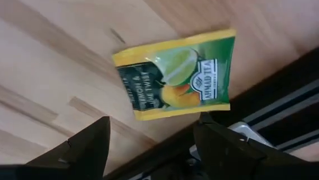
Q: Does the hand's line of travel pass the green-and-yellow flat square tea sachet at (179, 74) at a distance of 20mm or less?
A: No.
Q: Tell me the distance from the viewpoint to the green-and-yellow flat square tea sachet at (179, 74). A rough figure will do.
A: About 128mm.
